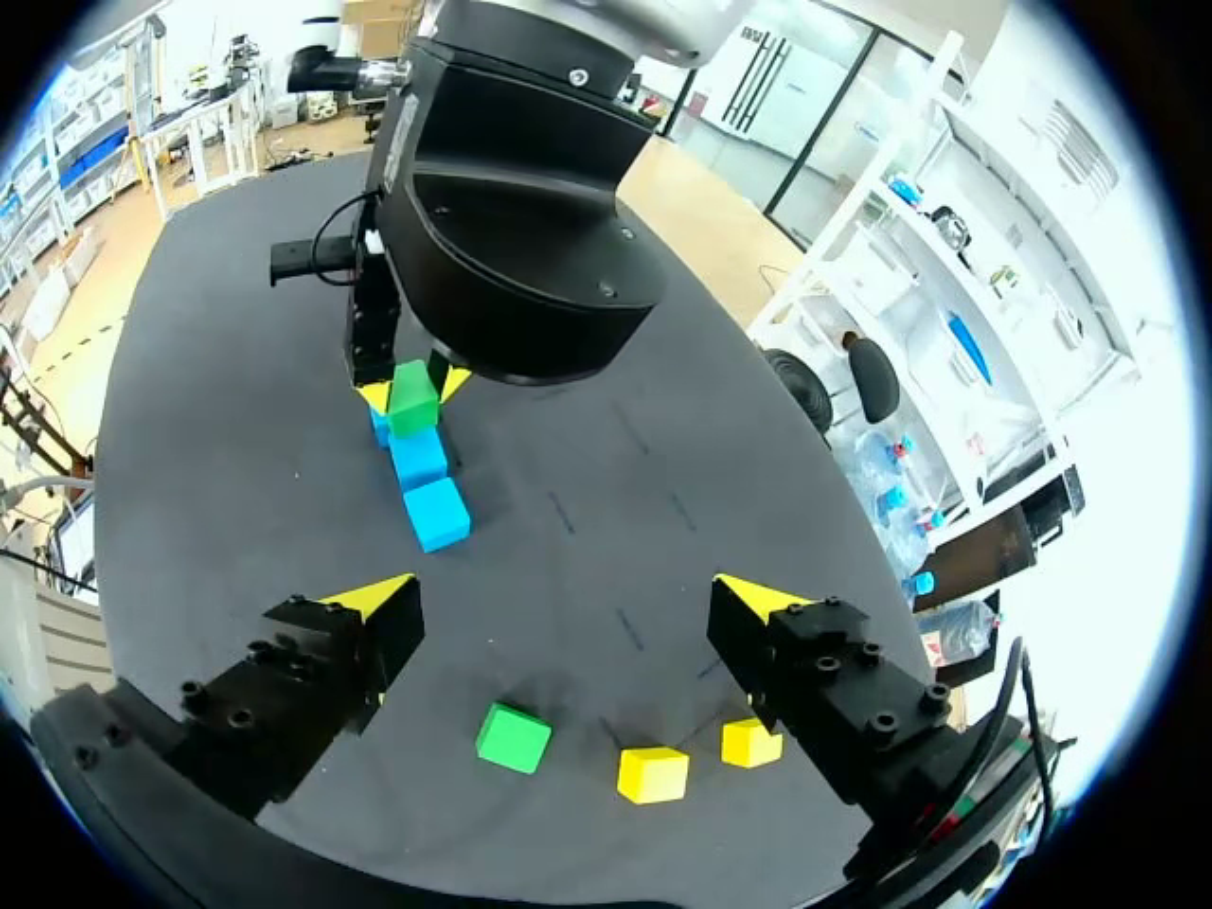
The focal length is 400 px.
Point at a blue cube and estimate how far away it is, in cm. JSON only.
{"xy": [436, 506], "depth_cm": 20.9}
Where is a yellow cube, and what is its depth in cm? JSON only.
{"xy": [654, 775], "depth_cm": 16.1}
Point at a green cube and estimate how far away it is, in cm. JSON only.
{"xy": [512, 739], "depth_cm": 15.8}
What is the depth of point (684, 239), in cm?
202.3
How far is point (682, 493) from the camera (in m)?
0.29
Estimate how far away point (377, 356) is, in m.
0.16
